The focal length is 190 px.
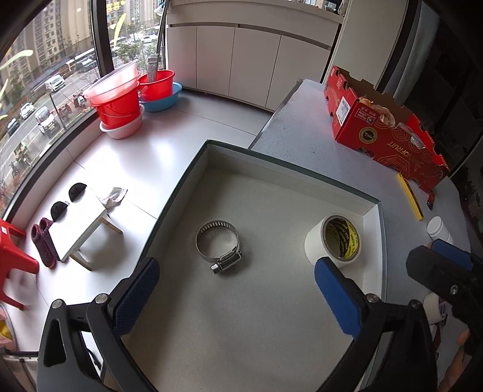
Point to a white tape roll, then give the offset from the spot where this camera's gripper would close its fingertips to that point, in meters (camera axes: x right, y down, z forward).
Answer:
(332, 241), offset (0.095, 0.001, 0.034)

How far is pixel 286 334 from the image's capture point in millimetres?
121

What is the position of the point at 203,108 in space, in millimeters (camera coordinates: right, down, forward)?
(-231, -689, 1169)

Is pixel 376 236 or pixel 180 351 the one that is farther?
pixel 376 236

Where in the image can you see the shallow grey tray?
[272, 157]

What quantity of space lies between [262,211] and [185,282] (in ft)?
0.313

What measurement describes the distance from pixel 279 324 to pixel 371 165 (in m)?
0.286

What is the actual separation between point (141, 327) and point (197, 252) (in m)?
0.084

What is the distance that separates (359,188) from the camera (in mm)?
219

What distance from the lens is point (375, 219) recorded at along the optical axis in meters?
0.163

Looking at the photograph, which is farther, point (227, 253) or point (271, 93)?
point (271, 93)

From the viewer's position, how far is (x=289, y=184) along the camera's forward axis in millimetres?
190

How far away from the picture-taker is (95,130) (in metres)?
0.923

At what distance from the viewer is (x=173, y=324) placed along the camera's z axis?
0.117 metres

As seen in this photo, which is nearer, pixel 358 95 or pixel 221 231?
pixel 221 231

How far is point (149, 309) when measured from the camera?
12.0 cm

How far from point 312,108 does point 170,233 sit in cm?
34.8

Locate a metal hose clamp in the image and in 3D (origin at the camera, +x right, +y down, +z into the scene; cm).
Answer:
(219,247), at (-1.5, 3.5, 15.2)

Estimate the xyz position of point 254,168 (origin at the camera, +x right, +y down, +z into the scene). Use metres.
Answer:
(0.018, -0.038, 0.187)

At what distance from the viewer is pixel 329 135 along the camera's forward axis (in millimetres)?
274
